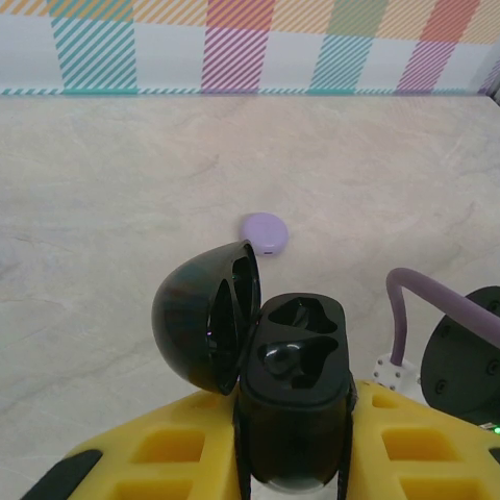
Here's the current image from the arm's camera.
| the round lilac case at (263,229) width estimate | 47 mm. |
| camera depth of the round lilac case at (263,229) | 419 mm. |
